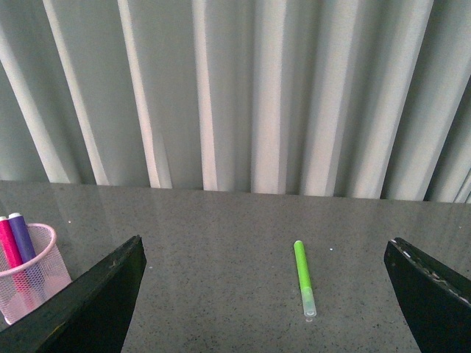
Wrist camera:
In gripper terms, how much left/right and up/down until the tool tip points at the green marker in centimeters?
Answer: right: 9.0, down: 26.0
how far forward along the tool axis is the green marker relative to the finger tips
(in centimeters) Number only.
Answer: 22.6
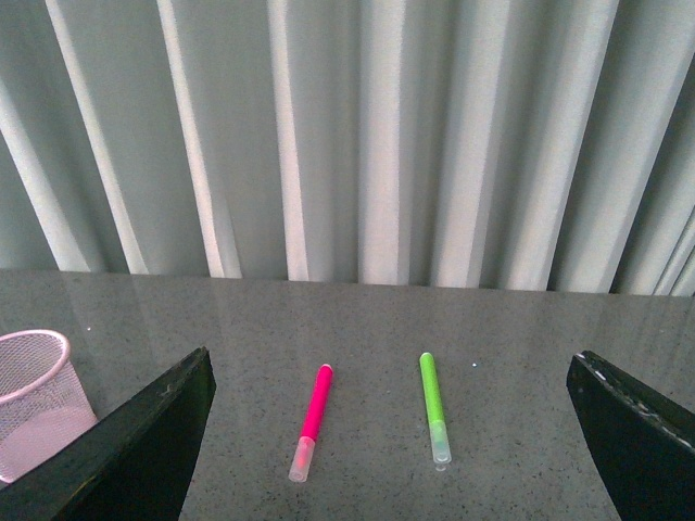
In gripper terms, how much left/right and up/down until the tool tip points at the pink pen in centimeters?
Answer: left: 4.3, down: 26.2
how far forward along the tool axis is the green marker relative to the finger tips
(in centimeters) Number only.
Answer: 22.9
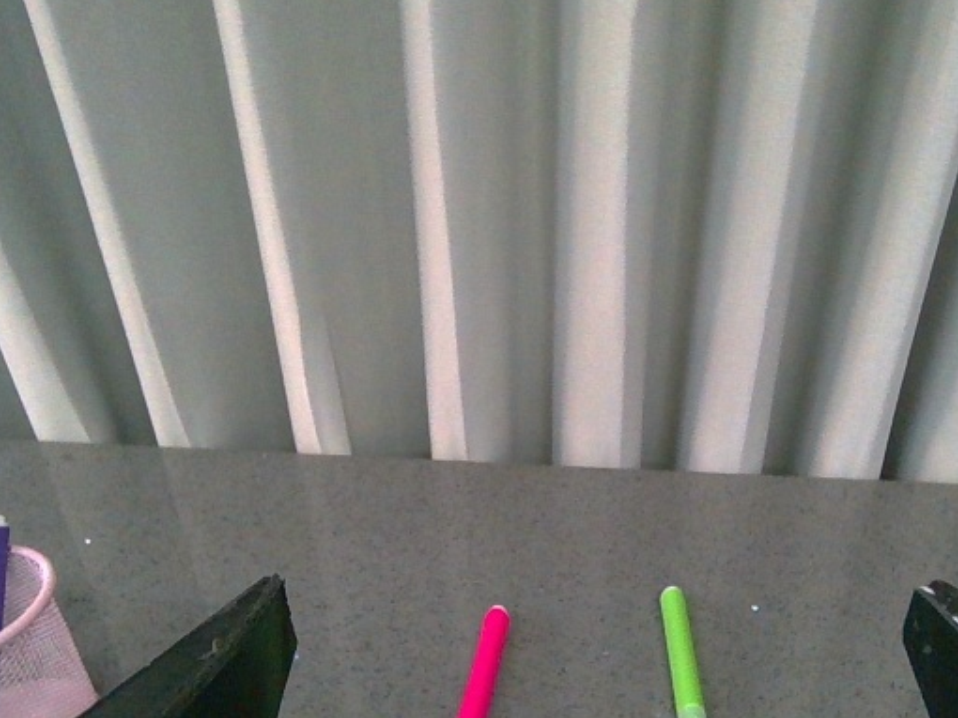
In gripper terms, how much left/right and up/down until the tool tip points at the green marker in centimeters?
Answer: right: 8.2, down: 26.1
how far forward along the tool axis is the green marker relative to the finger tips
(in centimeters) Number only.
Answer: 22.4
